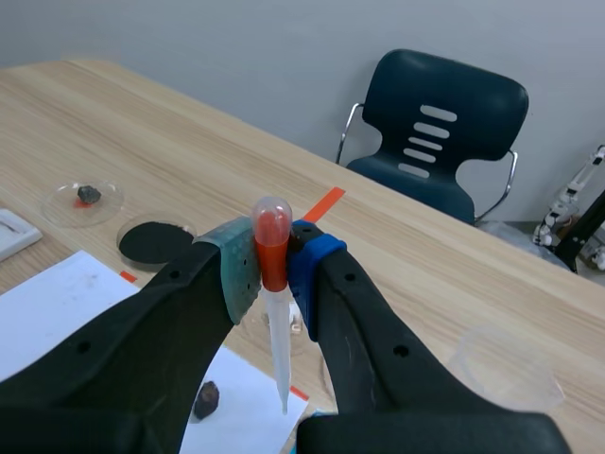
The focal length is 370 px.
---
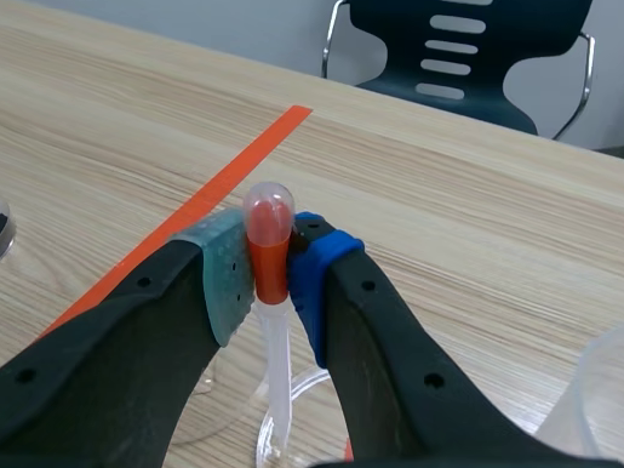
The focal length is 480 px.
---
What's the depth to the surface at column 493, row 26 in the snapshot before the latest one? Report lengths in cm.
106.5
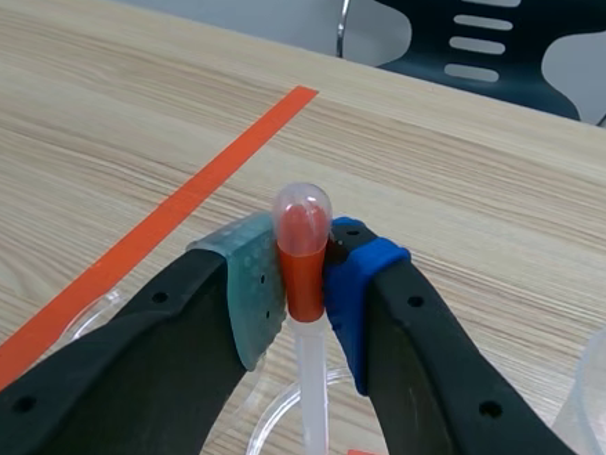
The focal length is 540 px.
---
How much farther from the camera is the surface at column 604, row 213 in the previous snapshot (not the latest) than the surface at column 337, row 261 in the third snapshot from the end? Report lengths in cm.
25.1
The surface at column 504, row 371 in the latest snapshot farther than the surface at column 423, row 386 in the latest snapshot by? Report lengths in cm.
17.7
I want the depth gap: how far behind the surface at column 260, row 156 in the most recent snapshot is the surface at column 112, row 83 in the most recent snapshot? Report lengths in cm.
6.9
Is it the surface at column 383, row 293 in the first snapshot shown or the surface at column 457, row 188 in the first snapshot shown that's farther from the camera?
surface at column 457, row 188 in the first snapshot shown
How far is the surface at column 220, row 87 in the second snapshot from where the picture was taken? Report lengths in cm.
45.0
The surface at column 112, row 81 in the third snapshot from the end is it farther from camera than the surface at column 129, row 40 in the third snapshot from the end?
No.
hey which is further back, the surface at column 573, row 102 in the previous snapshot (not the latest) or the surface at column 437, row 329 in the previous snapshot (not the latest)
surface at column 573, row 102 in the previous snapshot (not the latest)
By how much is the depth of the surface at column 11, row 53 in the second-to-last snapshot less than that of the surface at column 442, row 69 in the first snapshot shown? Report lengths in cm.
56.2
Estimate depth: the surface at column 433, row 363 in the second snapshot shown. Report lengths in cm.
6.8
